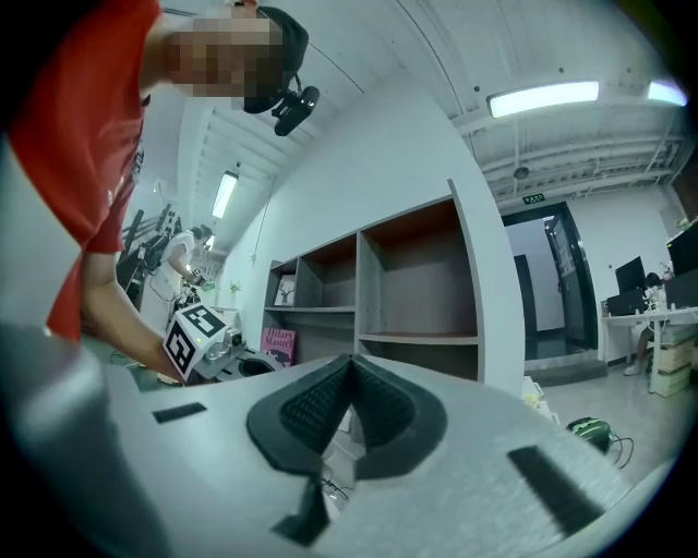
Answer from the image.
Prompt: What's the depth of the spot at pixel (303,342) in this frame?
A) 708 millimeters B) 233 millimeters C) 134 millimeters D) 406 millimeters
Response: A

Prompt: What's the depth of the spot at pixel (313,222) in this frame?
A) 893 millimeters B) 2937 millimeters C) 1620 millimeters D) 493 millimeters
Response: A

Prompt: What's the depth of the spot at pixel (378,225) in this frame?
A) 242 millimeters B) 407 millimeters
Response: B

